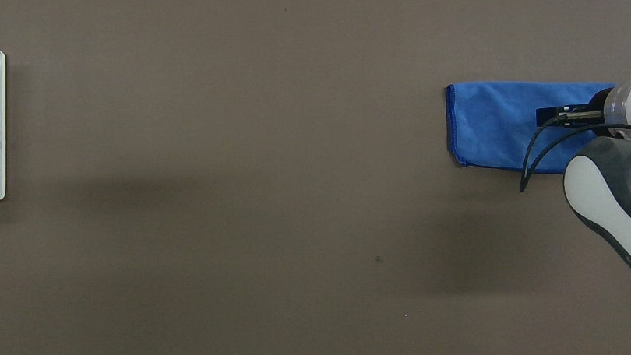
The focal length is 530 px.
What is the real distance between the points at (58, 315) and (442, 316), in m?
0.587
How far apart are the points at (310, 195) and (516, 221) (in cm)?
32.9
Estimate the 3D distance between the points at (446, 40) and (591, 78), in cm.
24.0
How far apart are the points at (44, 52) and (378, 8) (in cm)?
55.2
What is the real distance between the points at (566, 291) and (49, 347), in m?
0.798
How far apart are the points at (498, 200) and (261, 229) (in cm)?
37.8
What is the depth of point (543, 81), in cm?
86.1
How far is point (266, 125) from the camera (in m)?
0.859
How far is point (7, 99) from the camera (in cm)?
85.2
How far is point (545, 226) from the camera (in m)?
0.841
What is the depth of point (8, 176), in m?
0.839
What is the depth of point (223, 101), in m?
0.863
